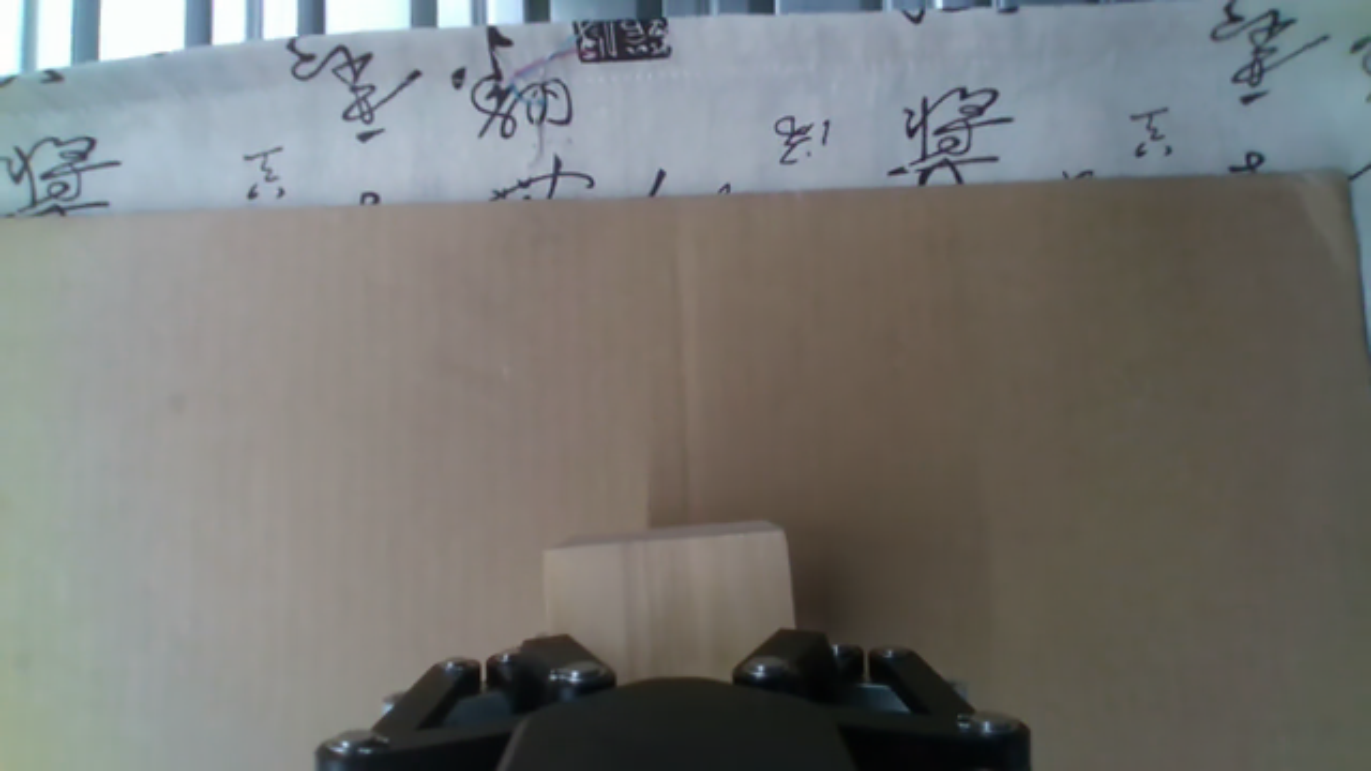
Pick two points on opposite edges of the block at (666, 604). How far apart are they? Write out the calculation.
True size ≈ 4.8 cm
Opposite edges: (546, 613), (791, 596)
Size in the image = √((791 − 546)² + (613 − 596)²) = 246 px
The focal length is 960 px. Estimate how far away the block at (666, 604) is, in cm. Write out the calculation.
Depth = focal length × true size / size in the image = 960 × 4.8 / 246 = 18.7 cm
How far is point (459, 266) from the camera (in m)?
0.325
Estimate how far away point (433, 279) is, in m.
0.324
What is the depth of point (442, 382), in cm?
31.9
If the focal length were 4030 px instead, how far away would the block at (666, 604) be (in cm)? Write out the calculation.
Depth = focal length × true size / size in the image = 4030 × 4.8 / 246 = 78.6 cm
